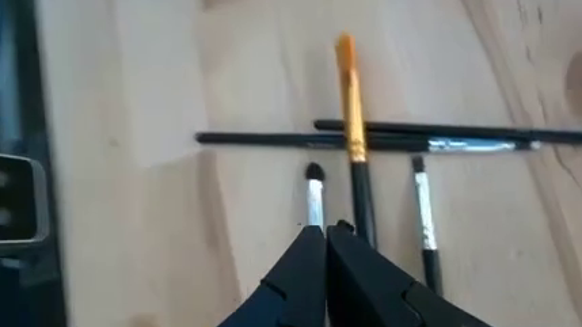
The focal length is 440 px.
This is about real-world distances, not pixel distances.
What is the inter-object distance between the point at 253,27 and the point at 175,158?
0.238ft

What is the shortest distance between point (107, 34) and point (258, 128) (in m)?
0.106

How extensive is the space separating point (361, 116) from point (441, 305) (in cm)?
12.0

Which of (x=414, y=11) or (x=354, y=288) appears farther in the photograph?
(x=414, y=11)

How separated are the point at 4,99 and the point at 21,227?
79 millimetres

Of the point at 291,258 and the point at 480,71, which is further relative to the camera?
the point at 480,71

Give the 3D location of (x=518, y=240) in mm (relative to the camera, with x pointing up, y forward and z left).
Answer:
(-29, 163, -84)

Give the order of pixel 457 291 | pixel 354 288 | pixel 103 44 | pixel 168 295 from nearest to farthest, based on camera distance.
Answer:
pixel 354 288, pixel 457 291, pixel 168 295, pixel 103 44

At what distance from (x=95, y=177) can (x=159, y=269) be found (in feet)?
0.199

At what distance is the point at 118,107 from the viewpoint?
0.744 feet

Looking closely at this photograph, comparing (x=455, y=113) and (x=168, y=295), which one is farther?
(x=168, y=295)

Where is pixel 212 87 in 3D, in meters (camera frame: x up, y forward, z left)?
(0.037, 0.211, 0.038)

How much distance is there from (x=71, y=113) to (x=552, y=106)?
0.229m

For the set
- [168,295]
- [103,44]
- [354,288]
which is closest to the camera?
[354,288]

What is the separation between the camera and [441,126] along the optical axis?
174 millimetres

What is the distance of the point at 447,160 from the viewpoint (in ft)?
0.571

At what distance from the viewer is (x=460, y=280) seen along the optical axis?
167 mm

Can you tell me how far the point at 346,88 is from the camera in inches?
7.14

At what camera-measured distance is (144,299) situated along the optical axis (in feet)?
0.680

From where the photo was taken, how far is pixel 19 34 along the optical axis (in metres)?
0.253

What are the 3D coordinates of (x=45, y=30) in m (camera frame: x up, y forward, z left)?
(0.077, 0.251, 0.142)

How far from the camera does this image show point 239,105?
0.206 m

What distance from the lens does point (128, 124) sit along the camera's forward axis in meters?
0.224
